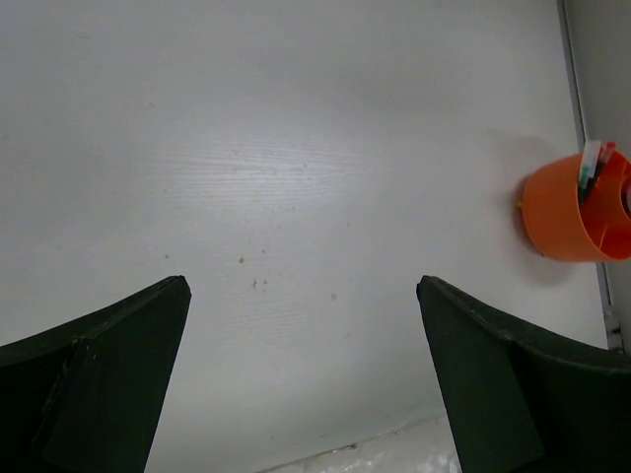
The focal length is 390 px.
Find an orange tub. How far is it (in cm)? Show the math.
Location: (566, 232)
Endpoints: (576, 155), (576, 261)
Apparent size = 261 - 155 = 106 px
Physical size ≈ 13.7 cm
Depth = focal length * physical size / apparent size = 390 * 13.7 / 106 = 50.4 cm
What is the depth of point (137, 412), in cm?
10.9
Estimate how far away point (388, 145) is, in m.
0.474
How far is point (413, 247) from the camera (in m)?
0.472
